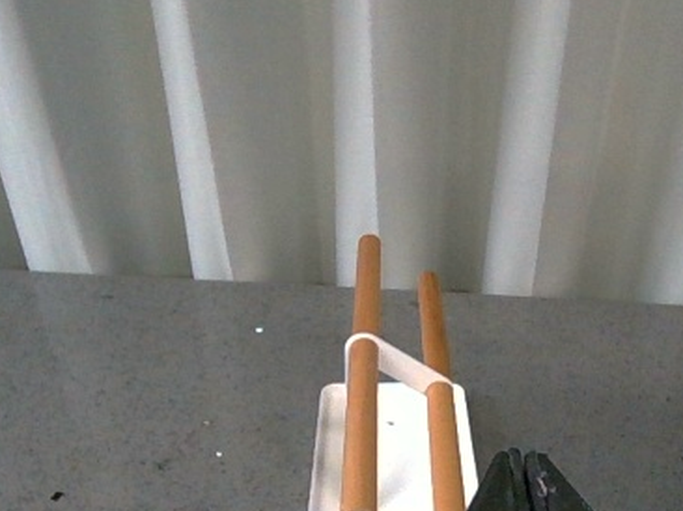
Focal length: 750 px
the point at x=678, y=107 distance from lens = 61.7 cm.
point-to-point distance the point at x=545, y=224–the point at x=114, y=127 = 40.4 cm.
closest to lens, the point at x=575, y=114 or the point at x=114, y=127 = The point at x=575, y=114.
extra camera distance the point at x=545, y=224 compared to the point at x=392, y=465 = 17.9 cm.
the point at x=618, y=62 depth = 60.6 cm.
the point at x=23, y=51 depth from viewpoint = 65.1 cm.
